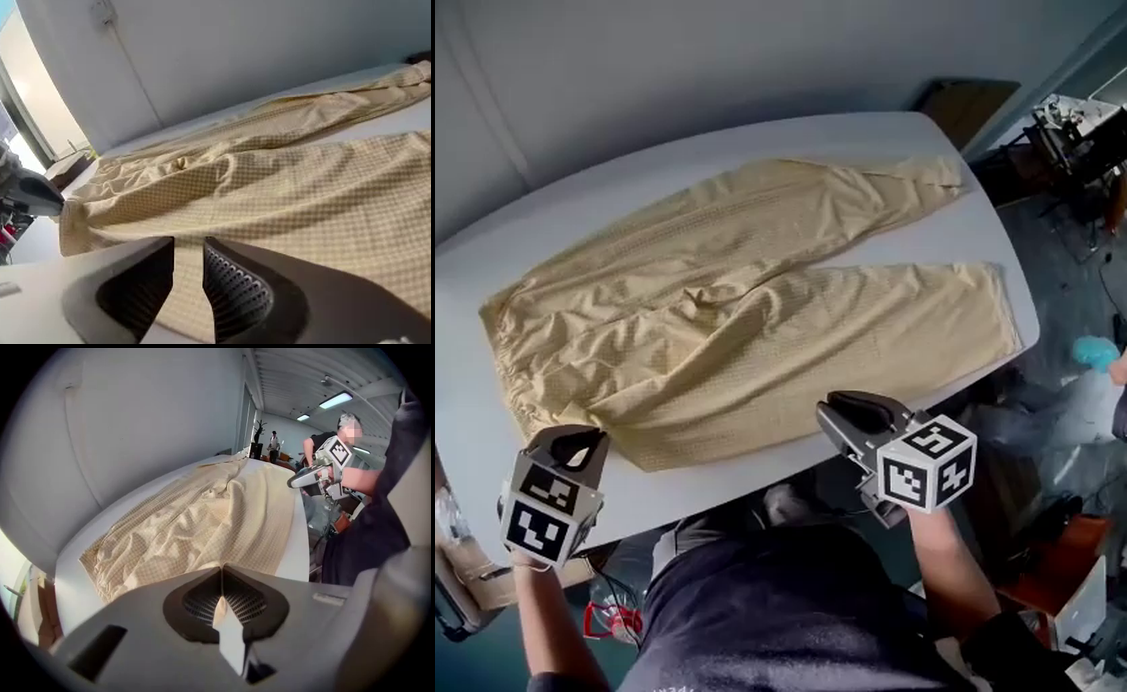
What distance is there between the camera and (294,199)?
0.19 metres

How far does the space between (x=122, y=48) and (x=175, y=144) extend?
0.46 metres

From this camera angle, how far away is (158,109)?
0.64 m

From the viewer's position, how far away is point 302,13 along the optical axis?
425 mm

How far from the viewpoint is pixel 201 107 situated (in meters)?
0.62

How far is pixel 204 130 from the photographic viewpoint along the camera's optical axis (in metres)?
0.45

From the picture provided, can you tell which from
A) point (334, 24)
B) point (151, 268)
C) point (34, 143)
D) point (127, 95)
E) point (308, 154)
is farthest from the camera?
point (34, 143)

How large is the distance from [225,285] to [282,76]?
0.63 meters

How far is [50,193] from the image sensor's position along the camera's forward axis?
0.24 m

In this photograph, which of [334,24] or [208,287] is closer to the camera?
[208,287]

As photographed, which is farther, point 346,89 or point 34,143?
point 34,143

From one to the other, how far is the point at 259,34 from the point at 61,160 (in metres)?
1.04

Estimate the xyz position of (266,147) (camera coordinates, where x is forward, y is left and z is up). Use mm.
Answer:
(272, -80, 37)

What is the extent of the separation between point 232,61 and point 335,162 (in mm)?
483

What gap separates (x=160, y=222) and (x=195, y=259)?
87mm

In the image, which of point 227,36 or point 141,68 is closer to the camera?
point 227,36

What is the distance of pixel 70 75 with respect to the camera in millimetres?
544

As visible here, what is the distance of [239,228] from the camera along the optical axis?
17.8 cm

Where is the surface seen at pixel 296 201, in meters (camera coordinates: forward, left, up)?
(0.183, -0.085, -0.032)

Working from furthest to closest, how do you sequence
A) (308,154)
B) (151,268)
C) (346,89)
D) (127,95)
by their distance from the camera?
(127,95) > (346,89) > (308,154) > (151,268)

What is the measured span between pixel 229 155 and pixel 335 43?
595mm

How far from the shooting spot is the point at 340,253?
12.7 cm

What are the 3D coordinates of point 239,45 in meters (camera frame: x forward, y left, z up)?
(0.493, -0.088, 0.401)
